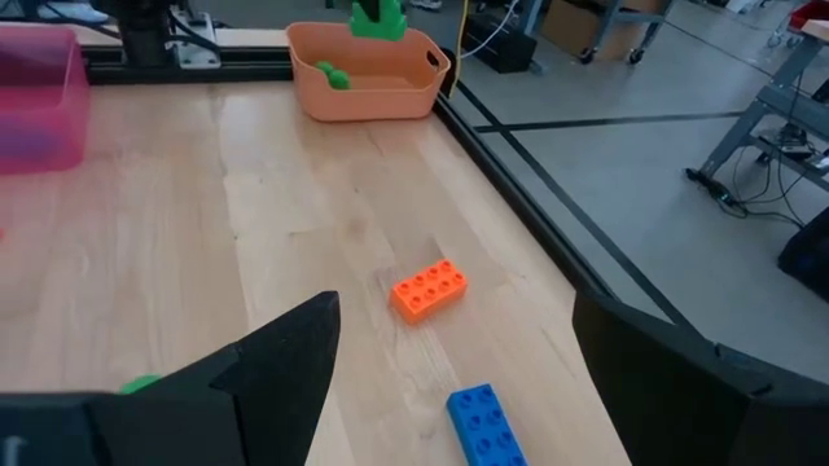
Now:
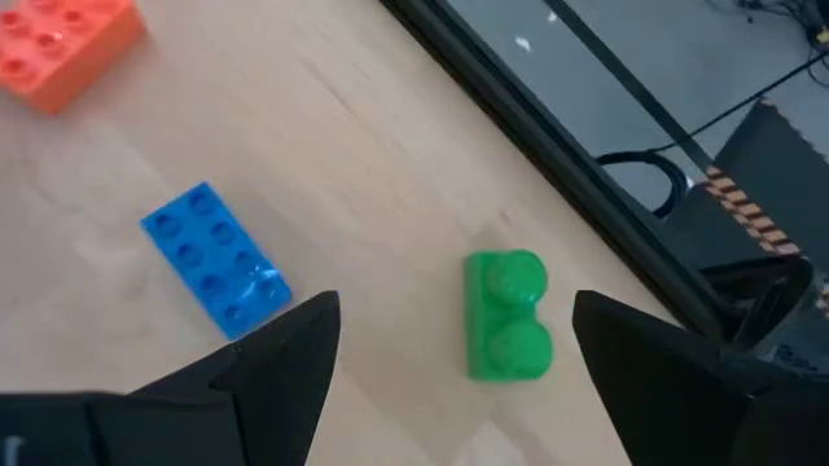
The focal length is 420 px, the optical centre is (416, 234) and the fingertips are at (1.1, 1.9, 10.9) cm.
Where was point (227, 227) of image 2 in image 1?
[499, 414]
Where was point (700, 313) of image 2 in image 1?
out of view
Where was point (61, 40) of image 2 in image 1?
[436, 293]
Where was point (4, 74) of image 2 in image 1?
[409, 302]
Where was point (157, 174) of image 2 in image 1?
[454, 371]
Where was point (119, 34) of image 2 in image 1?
[455, 296]
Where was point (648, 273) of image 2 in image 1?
out of view
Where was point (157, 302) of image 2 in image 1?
[439, 447]
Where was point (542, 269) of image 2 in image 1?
out of view
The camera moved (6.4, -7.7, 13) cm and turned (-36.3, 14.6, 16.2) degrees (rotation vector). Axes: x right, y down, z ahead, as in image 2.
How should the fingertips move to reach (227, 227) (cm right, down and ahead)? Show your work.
Same point in image 1: (499, 414)
Lens distortion: small
Corrected for the turn = (499, 414) rotated by (36.3, -14.6, -16.2) degrees = (394, 124)
Disparity in x = 394 − 227 = 167 px
Pixels from centre = 394 − 416 = -22 px
Depth = (focal length × move right − pixels from centre × move ahead) ÷ disparity = (420 × 6.4 − (-22) × 13) ÷ 167 = (2688 − (-286)) ÷ 167 = 2974 ÷ 167 = 17.8 cm
Right of the camera = (x − centre x) × depth ÷ focal length = (227 − 416) × 17.8 ÷ 420 = -8.0 cm
Down from the camera = (y − centre y) × depth ÷ focal length = (227 − 234) × 17.8 ÷ 420 = -0.3 cm
From the fingertips = (right, down, depth) − fingertips = (-8.0, -0.3, 17.8) − (1.1, 1.9, 10.9) = (-9.1, -2.2, 6.9) cm
Between the fingers? no
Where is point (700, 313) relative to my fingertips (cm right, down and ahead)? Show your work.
Same point in image 1: out of view, so can't triangulate
Depth by eye ≈ 23.4 cm
Right of the camera ≈ 16.0 cm
Down from the camera ≈ 4.5 cm
From the fingertips = (right, down, depth) − fingertips = (16.0, 4.5, 23.4) − (1.1, 1.9, 10.9) = (14.9, 2.6, 12.5) cm
Between the fingers? no
